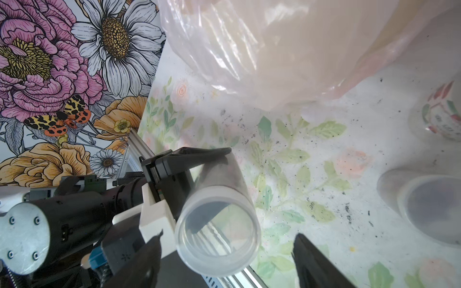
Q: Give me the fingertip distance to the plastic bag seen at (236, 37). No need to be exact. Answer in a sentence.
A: The Euclidean distance from the gripper fingertips to the plastic bag seen at (236, 37) is 11 cm.
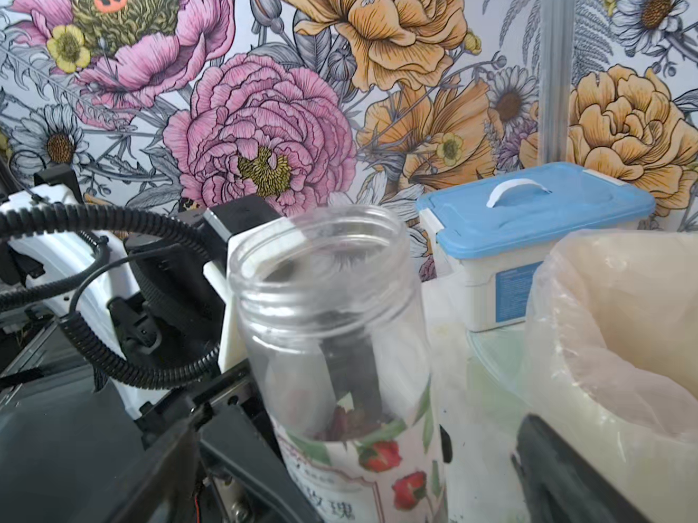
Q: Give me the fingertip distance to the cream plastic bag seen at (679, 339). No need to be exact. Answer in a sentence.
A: The Euclidean distance from the gripper fingertips to the cream plastic bag seen at (679, 339) is 38 cm.
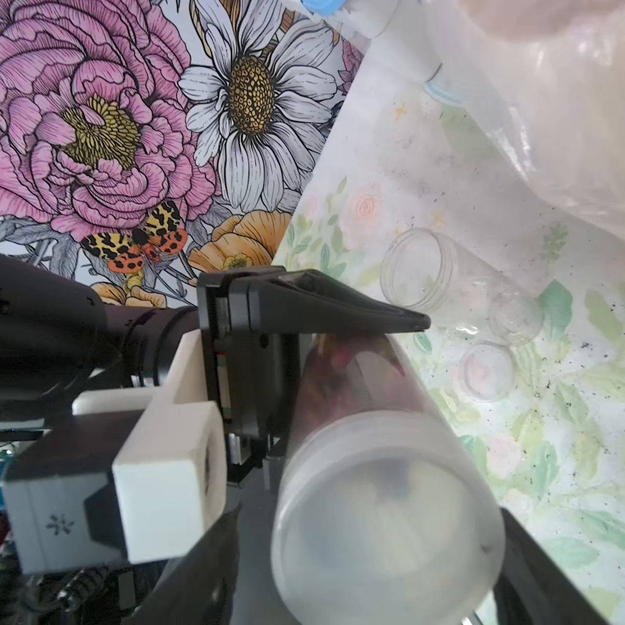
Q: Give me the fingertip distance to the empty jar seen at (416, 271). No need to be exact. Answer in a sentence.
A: The Euclidean distance from the gripper fingertips to the empty jar seen at (416, 271) is 16 cm.
